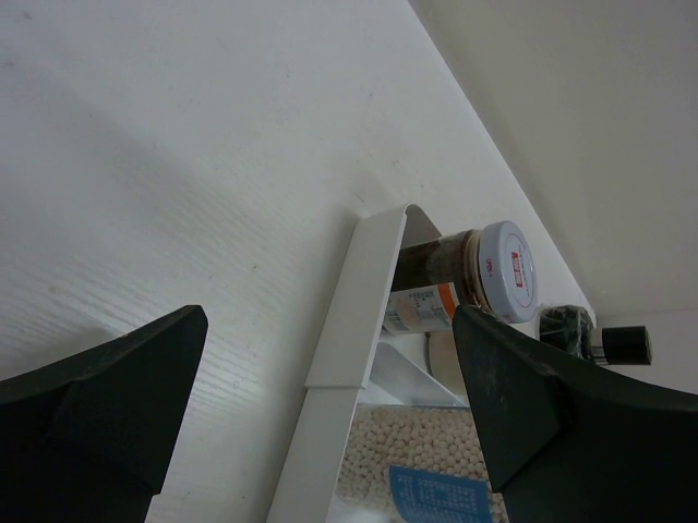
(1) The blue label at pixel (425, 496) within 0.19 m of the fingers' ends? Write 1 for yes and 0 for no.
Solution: 1
